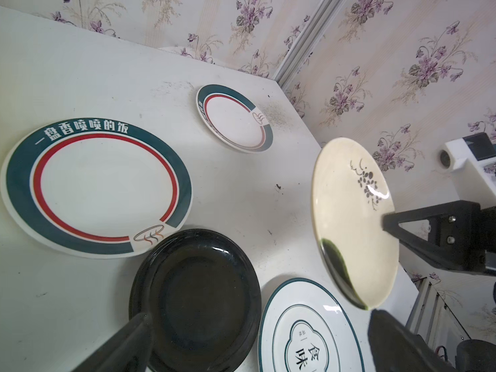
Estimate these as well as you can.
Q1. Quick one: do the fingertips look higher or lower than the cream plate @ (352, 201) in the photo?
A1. Lower.

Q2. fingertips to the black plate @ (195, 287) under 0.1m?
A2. No.

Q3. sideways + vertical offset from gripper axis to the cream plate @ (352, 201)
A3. Right 0.098m / down 0.023m.

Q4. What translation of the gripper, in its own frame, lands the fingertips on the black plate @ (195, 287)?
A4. Left 0.077m / down 0.119m / forward 0.130m.

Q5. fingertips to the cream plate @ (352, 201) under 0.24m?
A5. Yes.

